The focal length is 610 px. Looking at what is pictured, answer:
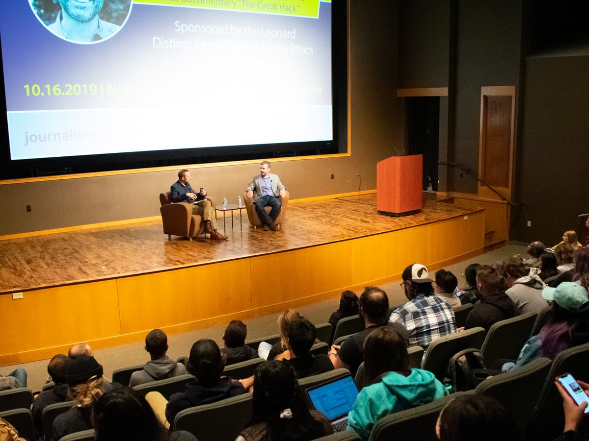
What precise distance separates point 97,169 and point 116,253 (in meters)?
2.18

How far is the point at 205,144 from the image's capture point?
931 centimetres

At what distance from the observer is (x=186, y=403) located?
108 inches

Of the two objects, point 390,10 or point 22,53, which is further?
point 390,10

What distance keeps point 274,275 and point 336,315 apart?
2.14m

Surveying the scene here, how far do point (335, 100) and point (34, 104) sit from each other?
491 cm

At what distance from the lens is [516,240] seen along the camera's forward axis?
9.75m

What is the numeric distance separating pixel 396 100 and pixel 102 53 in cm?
559

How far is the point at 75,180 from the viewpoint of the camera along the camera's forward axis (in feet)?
27.9

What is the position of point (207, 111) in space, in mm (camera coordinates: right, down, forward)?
(-1307, -1648, 9250)

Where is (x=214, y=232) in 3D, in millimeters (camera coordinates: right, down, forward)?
(-986, 148, 7535)

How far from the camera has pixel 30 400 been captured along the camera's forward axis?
3463 millimetres

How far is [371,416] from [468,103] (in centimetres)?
883

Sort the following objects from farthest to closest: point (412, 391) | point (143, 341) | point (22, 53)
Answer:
1. point (22, 53)
2. point (143, 341)
3. point (412, 391)

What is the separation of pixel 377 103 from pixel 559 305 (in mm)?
8827

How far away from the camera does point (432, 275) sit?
7852 millimetres

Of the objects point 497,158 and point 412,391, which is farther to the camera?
point 497,158

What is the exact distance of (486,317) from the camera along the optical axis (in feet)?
12.6

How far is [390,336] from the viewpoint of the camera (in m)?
2.41

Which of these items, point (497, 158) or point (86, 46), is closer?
point (86, 46)

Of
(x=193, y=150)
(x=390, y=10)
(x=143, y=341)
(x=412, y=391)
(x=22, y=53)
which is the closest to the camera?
(x=412, y=391)

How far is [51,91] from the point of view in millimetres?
8023

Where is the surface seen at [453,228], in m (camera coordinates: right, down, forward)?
(2.19, 0.11, 8.47)
